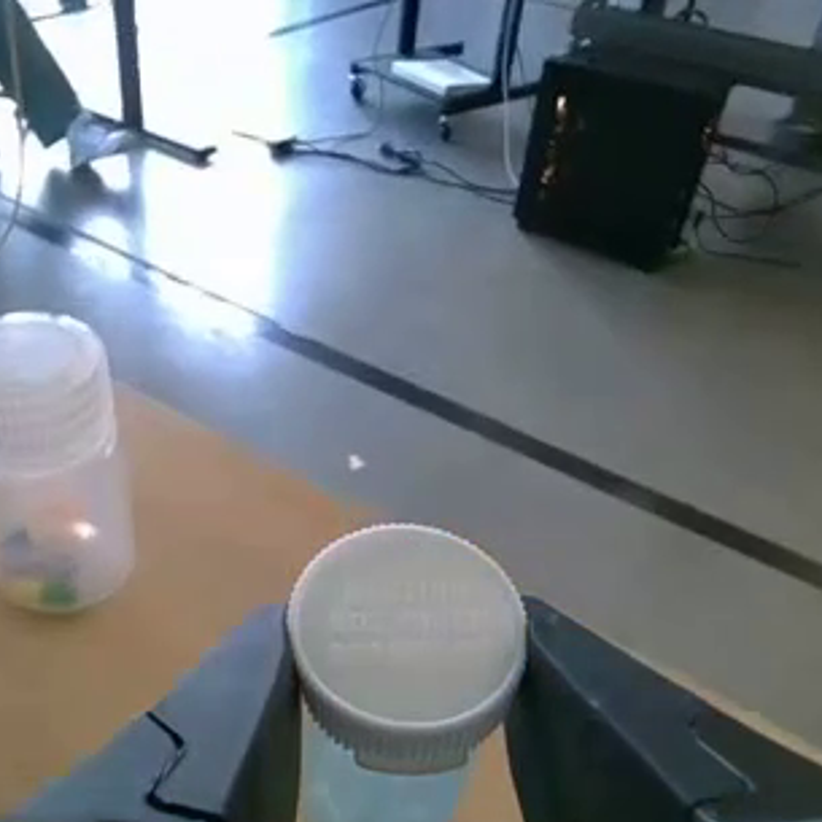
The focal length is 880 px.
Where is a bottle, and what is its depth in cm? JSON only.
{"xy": [22, 365], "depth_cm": 16.9}
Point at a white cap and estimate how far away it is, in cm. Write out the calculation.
Location: (405, 605)
Edges: (405, 526), (405, 772)
Apparent size = 772 - 526 = 246 px
Actual size: about 2.7 cm
Depth = focal length * actual size / apparent size = 880 * 2.7 / 246 = 9.7 cm
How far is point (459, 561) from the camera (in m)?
0.099
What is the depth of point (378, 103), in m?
3.319
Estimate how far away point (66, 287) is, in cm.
225.1
